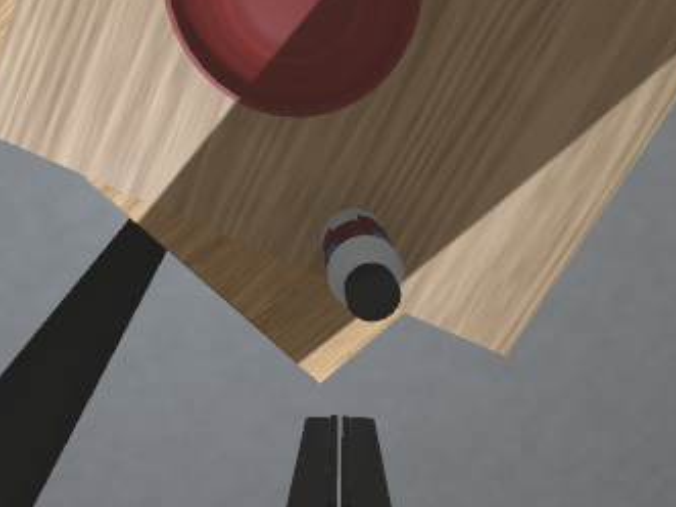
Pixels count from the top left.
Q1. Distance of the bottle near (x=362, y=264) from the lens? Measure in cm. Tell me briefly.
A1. Approximately 30.6 cm.

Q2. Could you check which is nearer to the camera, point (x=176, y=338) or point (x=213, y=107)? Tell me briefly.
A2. Point (x=213, y=107), I think.

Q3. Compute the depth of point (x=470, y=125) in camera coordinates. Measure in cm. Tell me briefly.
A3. 36.2 cm from the camera.

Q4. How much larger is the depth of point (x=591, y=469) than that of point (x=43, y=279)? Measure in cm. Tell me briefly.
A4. by 40.5 cm

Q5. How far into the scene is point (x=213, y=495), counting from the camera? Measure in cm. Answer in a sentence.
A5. The camera is 163.1 cm from point (x=213, y=495).

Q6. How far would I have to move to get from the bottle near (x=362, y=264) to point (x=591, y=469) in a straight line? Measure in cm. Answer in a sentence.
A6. The distance is about 175.7 cm.

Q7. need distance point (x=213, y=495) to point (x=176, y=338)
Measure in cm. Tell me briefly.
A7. Looks like 52.2 cm.

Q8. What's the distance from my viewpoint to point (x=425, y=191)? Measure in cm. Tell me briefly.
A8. About 37.6 cm from the camera.

